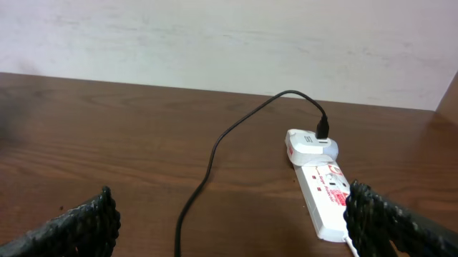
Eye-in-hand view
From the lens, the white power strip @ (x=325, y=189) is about 29.3 cm away.
